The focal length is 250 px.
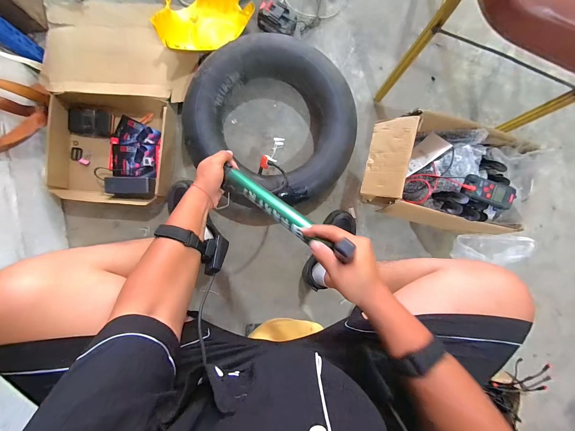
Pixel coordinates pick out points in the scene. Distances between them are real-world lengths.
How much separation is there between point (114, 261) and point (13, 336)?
5.48 inches

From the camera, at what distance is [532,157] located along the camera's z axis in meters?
0.61

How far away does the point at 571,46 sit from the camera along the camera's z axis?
0.46 meters

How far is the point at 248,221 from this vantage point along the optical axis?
0.79 meters

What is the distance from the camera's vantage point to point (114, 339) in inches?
10.65

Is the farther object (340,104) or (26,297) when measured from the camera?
(340,104)

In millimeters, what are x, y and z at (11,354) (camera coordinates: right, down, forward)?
(-328, 165, 295)

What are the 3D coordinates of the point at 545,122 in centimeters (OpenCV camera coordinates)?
(90.1, -32.4, 86.5)

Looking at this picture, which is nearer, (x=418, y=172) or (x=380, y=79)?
(x=418, y=172)

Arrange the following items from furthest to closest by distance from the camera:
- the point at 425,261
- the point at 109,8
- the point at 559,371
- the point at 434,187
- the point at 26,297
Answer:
the point at 559,371 > the point at 109,8 > the point at 434,187 > the point at 425,261 > the point at 26,297

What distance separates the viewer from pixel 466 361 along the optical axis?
405mm

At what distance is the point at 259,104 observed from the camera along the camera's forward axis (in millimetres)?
797

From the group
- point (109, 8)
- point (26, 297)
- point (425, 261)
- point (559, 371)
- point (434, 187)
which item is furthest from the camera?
point (559, 371)

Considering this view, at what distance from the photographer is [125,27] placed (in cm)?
72.8

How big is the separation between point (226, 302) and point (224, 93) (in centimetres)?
64.2

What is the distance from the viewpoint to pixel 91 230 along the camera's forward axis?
0.76 m

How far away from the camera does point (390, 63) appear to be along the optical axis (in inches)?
33.49

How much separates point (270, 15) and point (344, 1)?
0.28 m

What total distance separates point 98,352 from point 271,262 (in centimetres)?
58.9

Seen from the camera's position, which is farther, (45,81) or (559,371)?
(559,371)

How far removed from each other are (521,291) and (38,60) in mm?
1271

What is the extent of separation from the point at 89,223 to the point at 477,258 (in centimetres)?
114.0

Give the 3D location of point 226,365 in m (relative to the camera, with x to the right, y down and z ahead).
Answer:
(-0.090, 0.222, 0.367)
